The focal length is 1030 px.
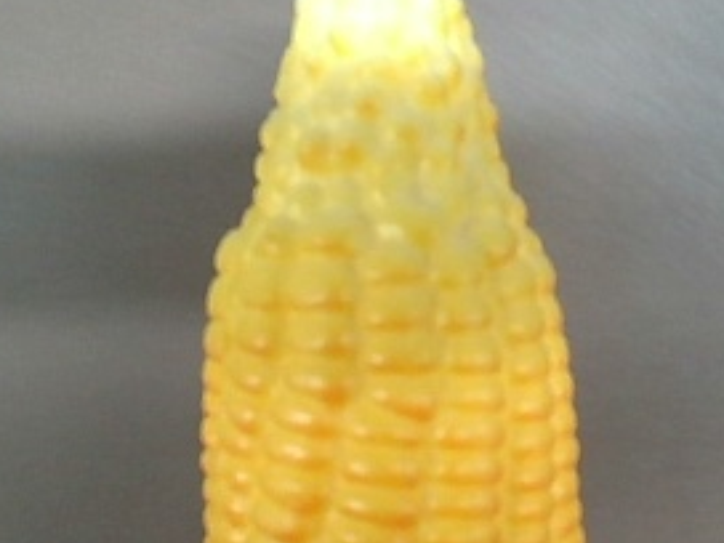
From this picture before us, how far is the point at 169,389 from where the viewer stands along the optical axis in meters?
0.185

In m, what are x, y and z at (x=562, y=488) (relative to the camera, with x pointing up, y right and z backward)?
(-0.025, 0.023, -0.113)

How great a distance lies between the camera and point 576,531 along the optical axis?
0.115 metres

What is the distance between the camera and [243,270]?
0.114 metres

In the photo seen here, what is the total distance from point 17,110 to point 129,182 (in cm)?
2.1

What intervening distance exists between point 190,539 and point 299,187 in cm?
9.9

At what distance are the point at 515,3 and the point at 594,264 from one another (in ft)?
0.145

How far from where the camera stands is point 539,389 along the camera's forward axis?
0.111 meters

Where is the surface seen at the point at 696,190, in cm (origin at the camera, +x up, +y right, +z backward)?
(1.4, 5.6, -16.9)

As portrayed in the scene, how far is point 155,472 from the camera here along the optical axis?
188 millimetres

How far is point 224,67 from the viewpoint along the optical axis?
177 millimetres

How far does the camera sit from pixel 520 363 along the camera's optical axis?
0.362ft

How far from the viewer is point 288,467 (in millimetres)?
109

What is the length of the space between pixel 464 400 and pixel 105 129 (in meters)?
0.098

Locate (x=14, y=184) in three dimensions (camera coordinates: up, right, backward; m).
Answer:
(0.014, -0.058, -0.184)

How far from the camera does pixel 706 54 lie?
6.57 inches

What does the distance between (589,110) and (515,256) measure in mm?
66
